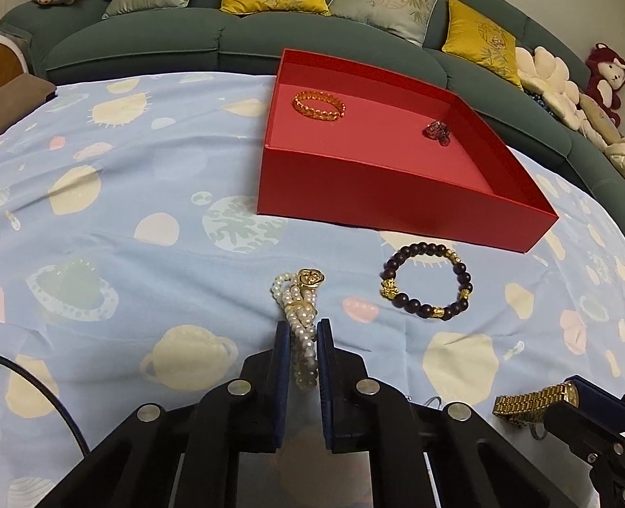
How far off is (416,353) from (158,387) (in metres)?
0.127

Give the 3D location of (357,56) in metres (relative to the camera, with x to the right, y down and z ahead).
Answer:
(0.131, -0.567, 0.704)

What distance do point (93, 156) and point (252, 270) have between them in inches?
6.90

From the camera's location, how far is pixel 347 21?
836 millimetres

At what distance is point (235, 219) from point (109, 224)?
0.272ft

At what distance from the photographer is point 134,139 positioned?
208 millimetres

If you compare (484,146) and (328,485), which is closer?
(328,485)

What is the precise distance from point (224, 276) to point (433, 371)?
12.2cm

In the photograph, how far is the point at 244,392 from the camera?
0.074m

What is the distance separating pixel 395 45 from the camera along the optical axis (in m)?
0.767

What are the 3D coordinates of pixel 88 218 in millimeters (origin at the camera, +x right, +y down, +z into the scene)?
(-147, -24, 153)

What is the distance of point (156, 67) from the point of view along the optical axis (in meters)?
0.673

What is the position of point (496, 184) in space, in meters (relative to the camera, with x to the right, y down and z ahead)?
(0.195, -0.074, 0.264)

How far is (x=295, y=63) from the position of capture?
11.76 inches

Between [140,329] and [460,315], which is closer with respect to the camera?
[140,329]

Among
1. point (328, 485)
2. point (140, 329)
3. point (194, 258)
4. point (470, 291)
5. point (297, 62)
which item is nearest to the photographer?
point (328, 485)

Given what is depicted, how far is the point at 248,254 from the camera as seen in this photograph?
162 millimetres

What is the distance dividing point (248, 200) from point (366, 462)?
0.166 metres

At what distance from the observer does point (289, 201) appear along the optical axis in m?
0.171

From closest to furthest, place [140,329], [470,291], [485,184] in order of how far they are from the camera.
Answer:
[140,329], [470,291], [485,184]

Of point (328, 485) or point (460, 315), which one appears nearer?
point (328, 485)

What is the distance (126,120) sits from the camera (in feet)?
0.736

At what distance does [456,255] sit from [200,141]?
21.2 cm
